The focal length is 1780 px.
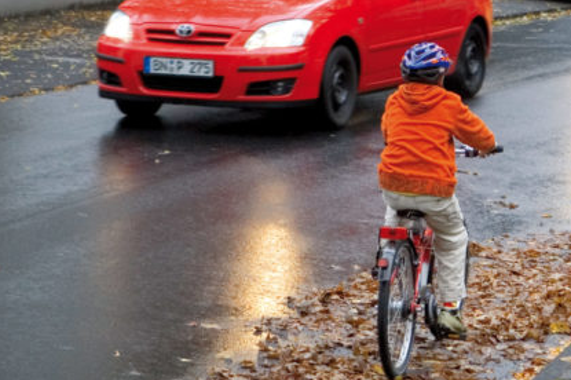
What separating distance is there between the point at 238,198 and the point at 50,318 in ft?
10.2

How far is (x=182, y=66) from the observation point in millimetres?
13253

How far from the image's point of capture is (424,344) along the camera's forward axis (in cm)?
803

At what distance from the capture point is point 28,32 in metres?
20.0

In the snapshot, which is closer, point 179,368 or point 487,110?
point 179,368

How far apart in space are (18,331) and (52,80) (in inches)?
336

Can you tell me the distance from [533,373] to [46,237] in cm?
332

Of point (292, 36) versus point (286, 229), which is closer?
point (286, 229)

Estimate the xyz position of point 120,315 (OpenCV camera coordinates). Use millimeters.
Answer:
(-760, 579, 8262)

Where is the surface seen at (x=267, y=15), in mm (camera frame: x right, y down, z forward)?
(-136, -1318, 13454)

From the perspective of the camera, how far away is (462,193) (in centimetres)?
1154

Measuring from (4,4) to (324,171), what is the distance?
10.1 meters

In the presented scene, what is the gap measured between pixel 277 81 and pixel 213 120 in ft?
3.78

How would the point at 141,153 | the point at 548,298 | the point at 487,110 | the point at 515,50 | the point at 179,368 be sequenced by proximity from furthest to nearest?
the point at 515,50, the point at 487,110, the point at 141,153, the point at 548,298, the point at 179,368

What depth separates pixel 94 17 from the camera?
21.9 m

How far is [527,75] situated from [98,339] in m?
10.2

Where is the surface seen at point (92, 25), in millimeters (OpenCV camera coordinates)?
(-2263, -1934, 20962)

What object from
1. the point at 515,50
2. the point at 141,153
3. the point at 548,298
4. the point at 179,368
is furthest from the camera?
the point at 515,50

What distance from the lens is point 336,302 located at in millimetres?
8641

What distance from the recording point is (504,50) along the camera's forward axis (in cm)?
1971

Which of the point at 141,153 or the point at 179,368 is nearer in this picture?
the point at 179,368

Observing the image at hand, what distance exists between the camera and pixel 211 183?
11576 mm

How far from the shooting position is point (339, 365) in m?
7.57
